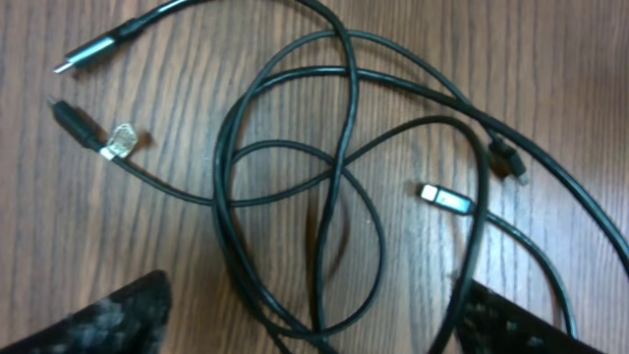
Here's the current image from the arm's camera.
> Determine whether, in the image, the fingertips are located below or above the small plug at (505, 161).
below
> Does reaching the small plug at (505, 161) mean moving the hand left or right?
right
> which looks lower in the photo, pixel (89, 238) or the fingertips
the fingertips
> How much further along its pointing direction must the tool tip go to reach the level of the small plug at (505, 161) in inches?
3.4 in
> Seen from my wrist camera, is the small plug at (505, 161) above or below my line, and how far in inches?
0.2 in up
